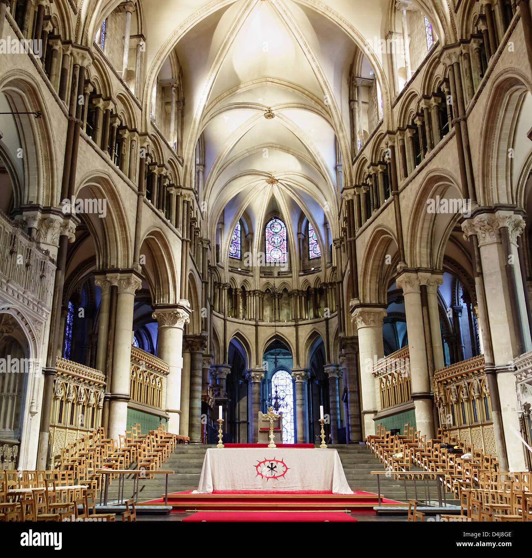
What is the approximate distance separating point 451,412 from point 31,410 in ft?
36.2

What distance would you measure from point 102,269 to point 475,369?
1159cm

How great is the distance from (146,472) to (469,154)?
36.1 feet

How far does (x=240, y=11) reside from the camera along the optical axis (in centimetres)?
2269

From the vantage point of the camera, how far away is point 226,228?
119 ft

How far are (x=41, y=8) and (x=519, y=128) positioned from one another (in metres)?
12.0

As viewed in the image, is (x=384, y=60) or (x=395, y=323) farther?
(x=395, y=323)

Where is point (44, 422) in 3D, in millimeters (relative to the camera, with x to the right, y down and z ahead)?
(-4912, 3186, 12750)

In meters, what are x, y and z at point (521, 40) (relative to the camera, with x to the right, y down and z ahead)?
(5.41, -5.06, 12.18)

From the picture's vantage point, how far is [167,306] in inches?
884

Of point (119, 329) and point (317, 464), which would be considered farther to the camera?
point (119, 329)

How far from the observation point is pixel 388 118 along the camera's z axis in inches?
822

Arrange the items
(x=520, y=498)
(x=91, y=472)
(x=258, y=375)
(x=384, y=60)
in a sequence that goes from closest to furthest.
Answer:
(x=520, y=498)
(x=91, y=472)
(x=384, y=60)
(x=258, y=375)

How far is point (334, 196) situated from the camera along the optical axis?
29.5 metres

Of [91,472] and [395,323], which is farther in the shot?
[395,323]

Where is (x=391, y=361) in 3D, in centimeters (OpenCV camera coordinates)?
(450, 296, 2059)

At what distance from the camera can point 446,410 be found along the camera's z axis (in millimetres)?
16438

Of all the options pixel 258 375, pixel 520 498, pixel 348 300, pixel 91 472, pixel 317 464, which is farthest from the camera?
pixel 258 375

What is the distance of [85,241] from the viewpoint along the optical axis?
2259 cm

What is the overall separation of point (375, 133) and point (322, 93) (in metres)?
4.82

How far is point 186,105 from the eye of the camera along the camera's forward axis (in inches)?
998

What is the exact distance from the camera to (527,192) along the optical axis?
17.5 m

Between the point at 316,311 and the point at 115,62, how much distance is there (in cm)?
2047
